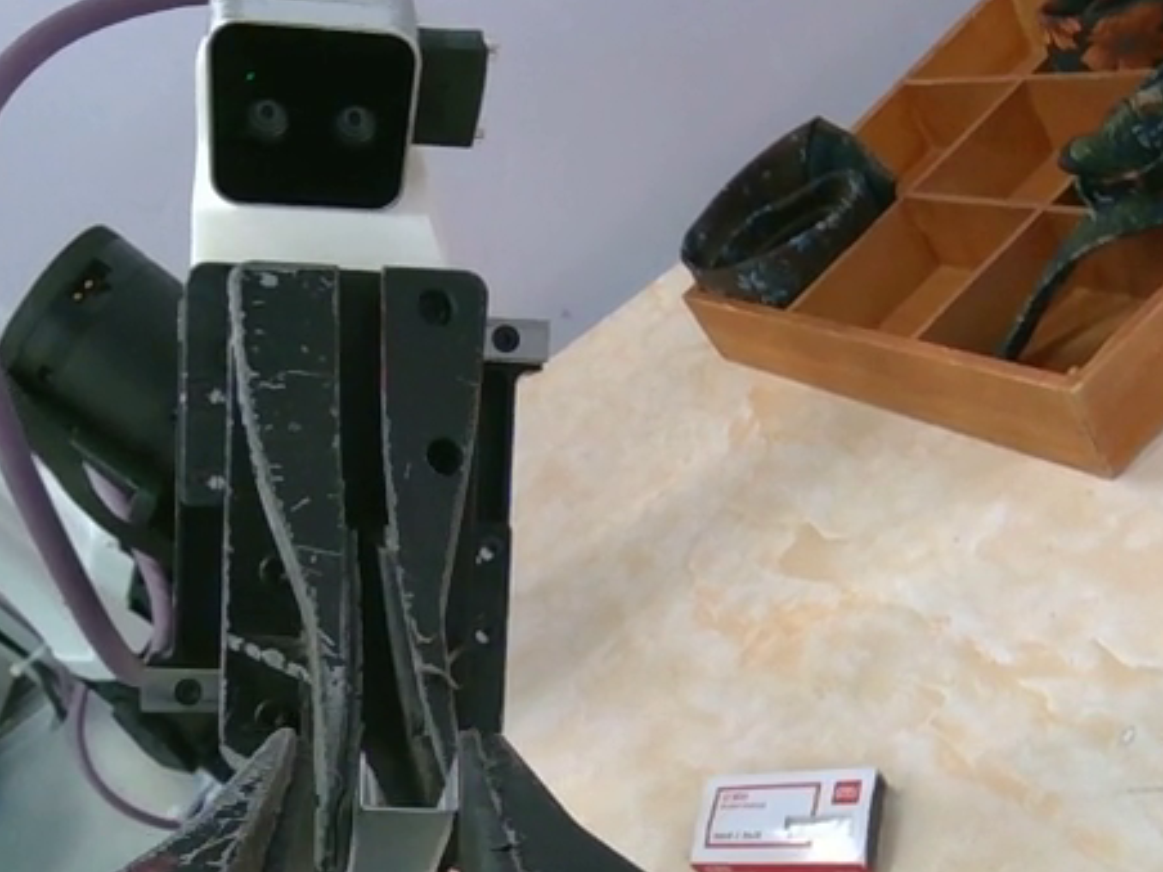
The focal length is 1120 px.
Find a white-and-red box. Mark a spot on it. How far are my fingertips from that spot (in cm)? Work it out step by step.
Where the fingertips would meet: pixel (390, 750), depth ≈ 14.9 cm
White-and-red box: pixel (786, 821), depth ≈ 40.7 cm
Ahead = object depth − fingertip depth = 40.7 − 14.9 = 25.8 cm
Right of the fingertips ≈ 13.8 cm
Down from the fingertips ≈ 6.2 cm
Distance = √(ahead² + right² + down²) = √(25.8² + 13.8² + 6.2²) = 29.9 cm
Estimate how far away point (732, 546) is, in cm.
54.1
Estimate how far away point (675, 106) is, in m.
0.74
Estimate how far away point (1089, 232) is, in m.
0.43
